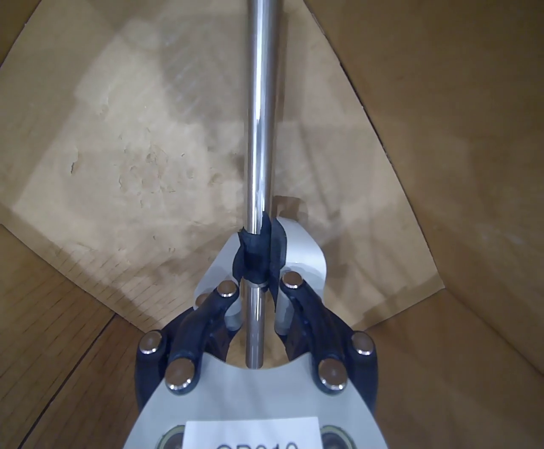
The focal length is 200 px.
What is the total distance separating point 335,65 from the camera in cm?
9.9

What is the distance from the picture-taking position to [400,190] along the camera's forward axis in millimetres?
127

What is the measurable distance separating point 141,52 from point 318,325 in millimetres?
143

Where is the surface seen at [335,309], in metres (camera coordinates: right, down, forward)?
(0.055, 0.072, 0.164)

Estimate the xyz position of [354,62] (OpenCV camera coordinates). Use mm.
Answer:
(40, -71, 88)

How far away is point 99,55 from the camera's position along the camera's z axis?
0.307 feet

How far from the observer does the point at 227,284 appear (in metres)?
0.082

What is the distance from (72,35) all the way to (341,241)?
0.188 m

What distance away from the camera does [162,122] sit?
4.23 inches

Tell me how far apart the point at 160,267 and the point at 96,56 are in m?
0.125

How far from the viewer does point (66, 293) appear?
0.137 meters

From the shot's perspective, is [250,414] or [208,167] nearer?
[250,414]

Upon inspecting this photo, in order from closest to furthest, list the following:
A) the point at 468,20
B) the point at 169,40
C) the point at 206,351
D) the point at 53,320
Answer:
1. the point at 468,20
2. the point at 206,351
3. the point at 169,40
4. the point at 53,320

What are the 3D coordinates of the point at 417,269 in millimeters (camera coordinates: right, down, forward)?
(114, 38, 151)

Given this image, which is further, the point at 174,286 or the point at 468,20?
the point at 174,286

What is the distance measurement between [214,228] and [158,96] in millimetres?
79

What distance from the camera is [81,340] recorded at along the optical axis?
12.9 cm

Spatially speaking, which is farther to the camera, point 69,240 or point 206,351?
point 69,240

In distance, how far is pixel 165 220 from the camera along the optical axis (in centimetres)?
12.9

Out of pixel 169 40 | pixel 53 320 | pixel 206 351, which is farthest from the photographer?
pixel 53 320

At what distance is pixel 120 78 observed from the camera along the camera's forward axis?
0.098 meters

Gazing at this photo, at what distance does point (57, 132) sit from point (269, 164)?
119 millimetres

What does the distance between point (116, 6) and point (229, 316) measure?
149mm
